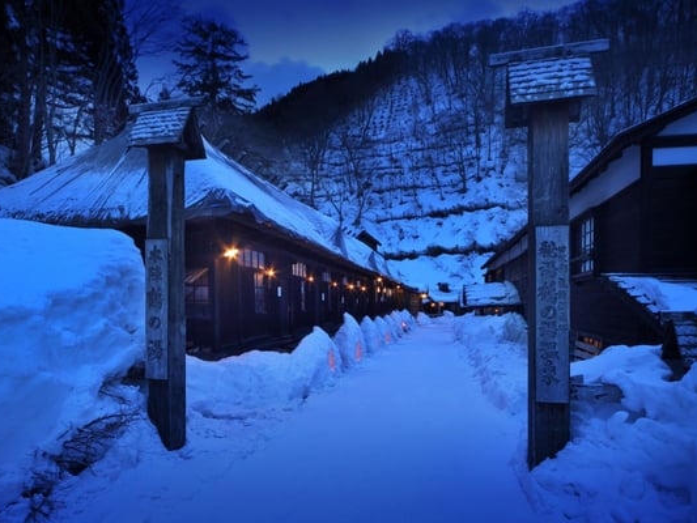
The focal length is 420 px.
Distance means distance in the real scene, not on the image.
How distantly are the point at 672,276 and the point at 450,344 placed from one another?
10009 mm

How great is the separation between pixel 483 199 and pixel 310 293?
51365 millimetres

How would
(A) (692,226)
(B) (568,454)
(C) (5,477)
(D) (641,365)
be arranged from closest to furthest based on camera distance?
(C) (5,477), (B) (568,454), (D) (641,365), (A) (692,226)

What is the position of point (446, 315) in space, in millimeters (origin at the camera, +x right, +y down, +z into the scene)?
(11681, 6504, 50283)

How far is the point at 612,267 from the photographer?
10.2 m

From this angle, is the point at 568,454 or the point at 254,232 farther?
the point at 254,232

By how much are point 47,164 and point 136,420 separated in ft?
72.3

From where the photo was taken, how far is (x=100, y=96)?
70.1 feet

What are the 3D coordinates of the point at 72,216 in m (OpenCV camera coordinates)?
(-5.89, -0.96, 8.65)

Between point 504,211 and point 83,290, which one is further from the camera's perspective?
point 504,211

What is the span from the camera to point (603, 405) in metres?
4.25

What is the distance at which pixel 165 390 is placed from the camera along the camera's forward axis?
15.0 feet

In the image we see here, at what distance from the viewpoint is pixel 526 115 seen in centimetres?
470

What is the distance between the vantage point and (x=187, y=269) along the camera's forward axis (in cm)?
910

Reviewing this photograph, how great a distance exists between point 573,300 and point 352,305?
517 inches

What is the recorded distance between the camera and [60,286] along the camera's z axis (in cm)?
412

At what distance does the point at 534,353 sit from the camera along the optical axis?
4.19m

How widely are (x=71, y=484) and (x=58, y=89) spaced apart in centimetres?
2339

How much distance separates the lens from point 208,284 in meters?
9.08

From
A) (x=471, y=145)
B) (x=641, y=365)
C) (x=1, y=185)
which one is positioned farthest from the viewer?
(x=471, y=145)

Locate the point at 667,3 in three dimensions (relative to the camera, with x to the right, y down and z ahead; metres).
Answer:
(51.67, -41.91, 69.48)

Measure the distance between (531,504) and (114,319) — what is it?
463 centimetres

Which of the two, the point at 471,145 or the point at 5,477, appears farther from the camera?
the point at 471,145
